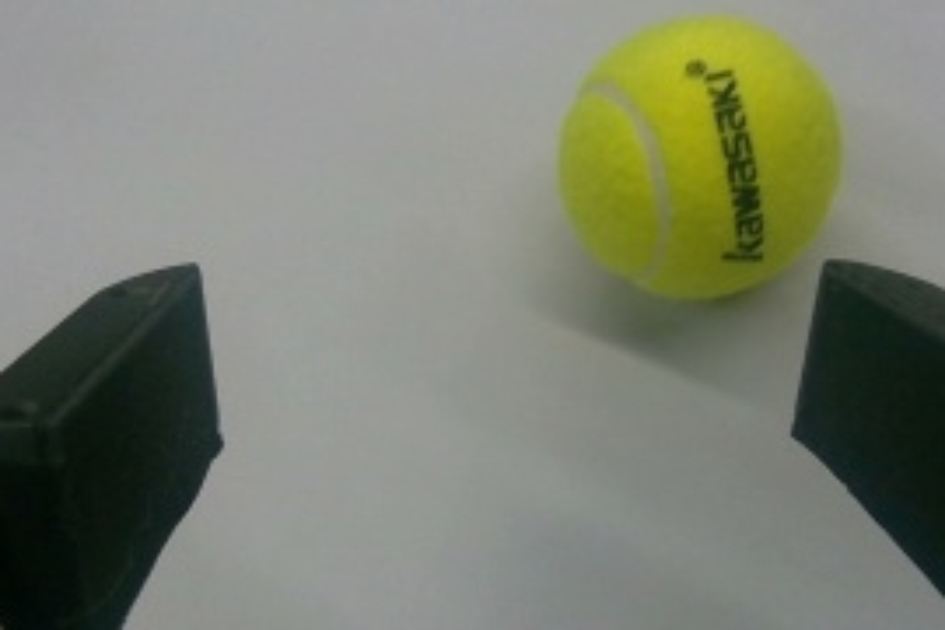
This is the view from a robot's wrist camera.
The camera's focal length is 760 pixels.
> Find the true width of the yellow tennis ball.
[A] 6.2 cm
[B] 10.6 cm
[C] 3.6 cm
A
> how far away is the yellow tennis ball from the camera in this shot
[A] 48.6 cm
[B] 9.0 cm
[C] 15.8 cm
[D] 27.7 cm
C
